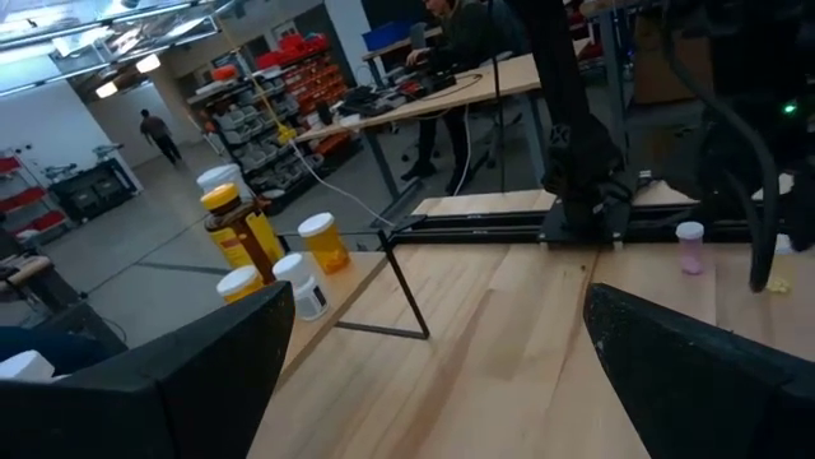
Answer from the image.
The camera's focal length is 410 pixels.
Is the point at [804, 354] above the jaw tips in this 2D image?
No.

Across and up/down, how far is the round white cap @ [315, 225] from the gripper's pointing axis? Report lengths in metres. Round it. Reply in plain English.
Aligning the claw with the round white cap @ [315, 225] in the gripper frame takes 0.13 metres left and 0.11 metres down.

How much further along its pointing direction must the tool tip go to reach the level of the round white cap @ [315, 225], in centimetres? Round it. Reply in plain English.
Along where the gripper points, the separation between its tips and the round white cap @ [315, 225] is 38 centimetres.

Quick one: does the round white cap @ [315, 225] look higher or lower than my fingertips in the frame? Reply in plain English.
In the frame, the round white cap @ [315, 225] appears higher than the fingertips.

